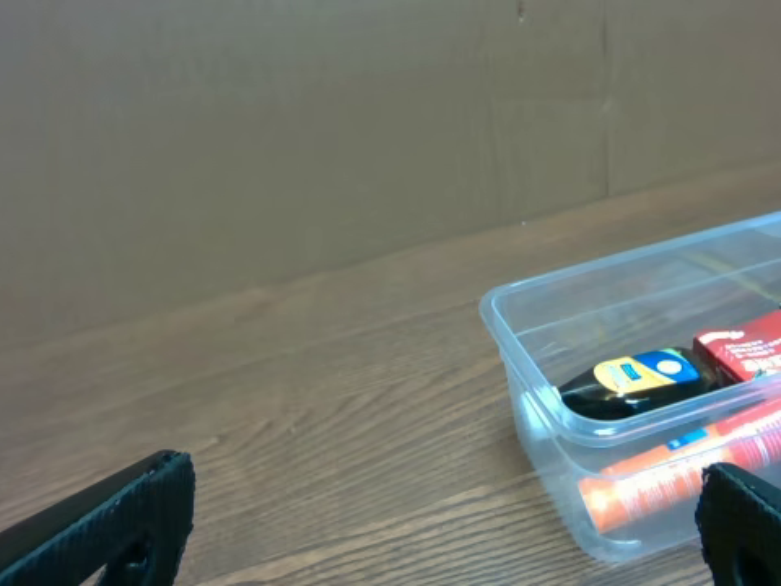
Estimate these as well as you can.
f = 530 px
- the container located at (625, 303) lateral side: Right
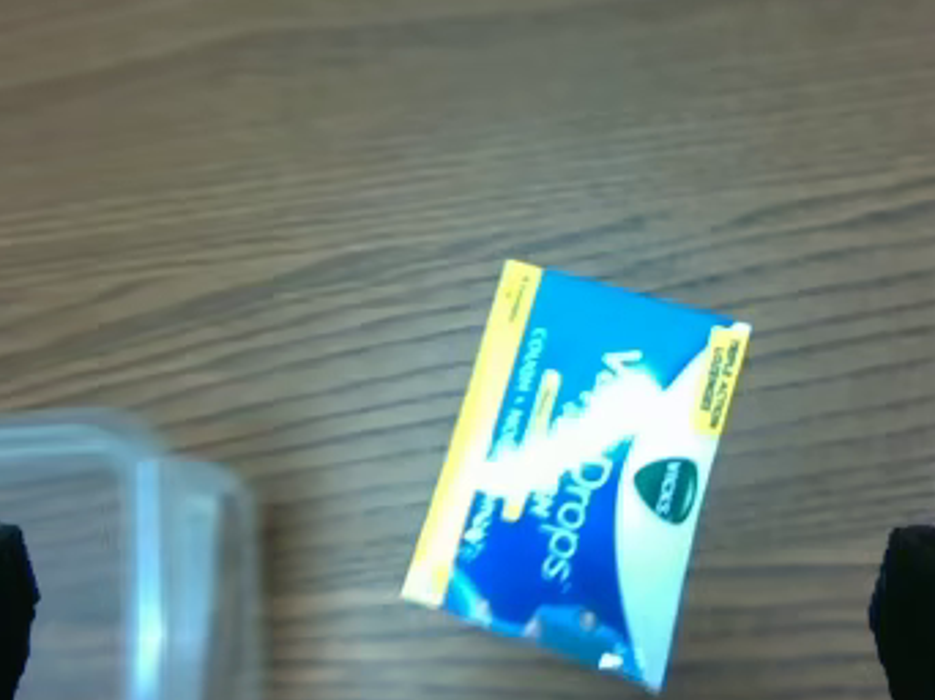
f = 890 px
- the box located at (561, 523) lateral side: Right
